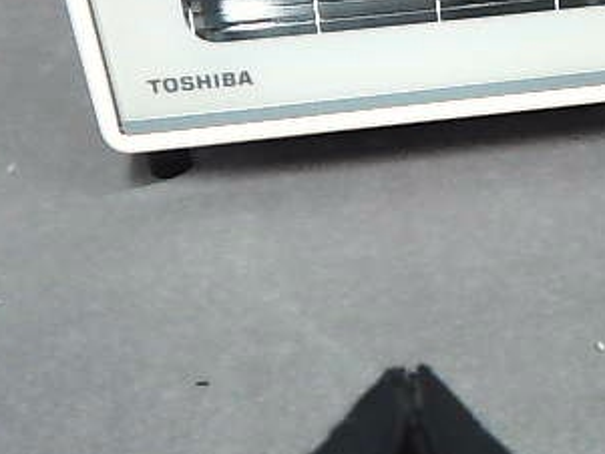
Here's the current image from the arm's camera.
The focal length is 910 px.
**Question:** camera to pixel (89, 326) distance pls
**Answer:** Relative to the camera, pixel (89, 326) sits at a depth of 33 cm.

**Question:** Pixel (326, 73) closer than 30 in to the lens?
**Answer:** yes

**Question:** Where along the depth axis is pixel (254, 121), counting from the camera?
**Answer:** The camera sees pixel (254, 121) at a depth of 38 cm.

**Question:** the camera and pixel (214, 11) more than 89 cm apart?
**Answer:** no

